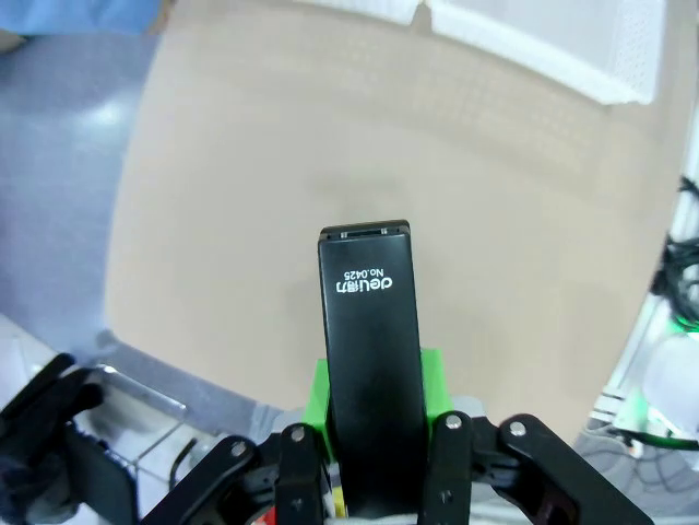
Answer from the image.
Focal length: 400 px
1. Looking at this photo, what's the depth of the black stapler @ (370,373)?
0.114 m
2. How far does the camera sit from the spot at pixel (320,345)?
0.404 m
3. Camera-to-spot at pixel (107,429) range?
1.565 m
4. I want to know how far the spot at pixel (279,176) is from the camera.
0.373 m
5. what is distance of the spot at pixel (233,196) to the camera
0.382 m
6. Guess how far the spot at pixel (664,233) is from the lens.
0.338 m
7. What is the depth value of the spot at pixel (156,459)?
1.559 m
